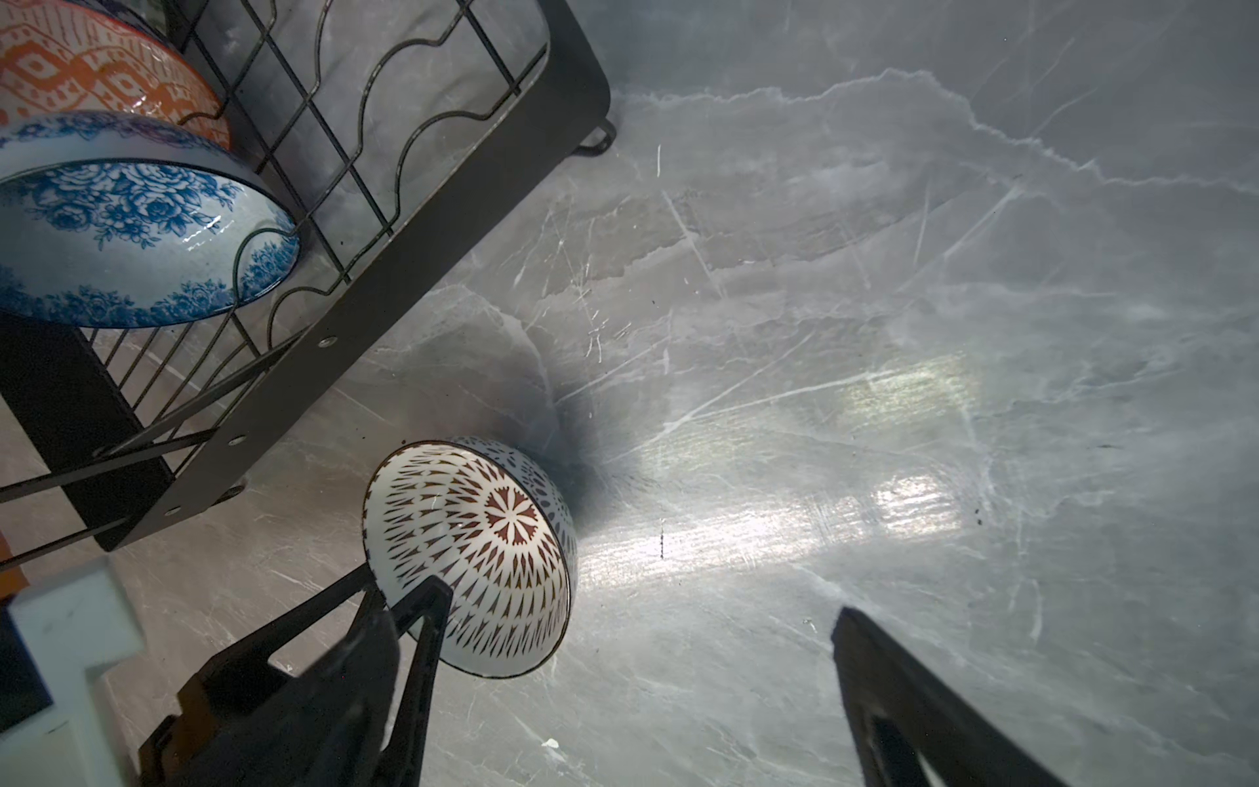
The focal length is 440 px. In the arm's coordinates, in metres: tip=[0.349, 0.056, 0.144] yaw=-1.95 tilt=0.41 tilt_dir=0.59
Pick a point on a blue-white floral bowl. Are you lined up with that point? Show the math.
Blue-white floral bowl: pixel (133, 208)
Spot straight below the gripper: (700, 427)
Gap right in the picture ≈ -0.289 m
Gap up in the picture ≈ 0.100 m
Picture right, in the arm's axes = (cos(yaw), sin(yaw)) = (cos(-1.95), sin(-1.95)) = (-0.370, -0.929)
Picture up, in the arm's axes = (-sin(yaw), cos(yaw)) = (0.929, -0.370)
Move = gap right × picture right + gap up × picture up = -0.289 × (-0.370, -0.929) + 0.100 × (0.929, -0.370) = (0.200, 0.231) m
Target = tip + move = (0.349, 0.056) + (0.200, 0.231) = (0.549, 0.287) m
Length of the move = √(0.200² + 0.231²) = 0.306 m
Lined up (within 0.02 m)? 0.306 ≥ 0.02, so no
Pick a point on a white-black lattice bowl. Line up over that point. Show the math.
White-black lattice bowl: pixel (465, 512)
Spot straight below the gripper: (700, 427)
Gap right in the picture ≈ -0.128 m
Gap up in the picture ≈ -0.056 m
Picture right, in the arm's axes = (cos(yaw), sin(yaw)) = (cos(-1.95), sin(-1.95)) = (-0.370, -0.929)
Picture up, in the arm's axes = (-sin(yaw), cos(yaw)) = (0.929, -0.370)
Move = gap right × picture right + gap up × picture up = -0.128 × (-0.370, -0.929) + (-0.056) × (0.929, -0.370) = (-0.005, 0.140) m
Target = tip + move = (0.349, 0.056) + (-0.005, 0.140) = (0.344, 0.196) m
Length of the move = √((-0.005)² + 0.140²) = 0.140 m
Lined up before the move (within 0.02 m)? 0.140 ≥ 0.02, so no
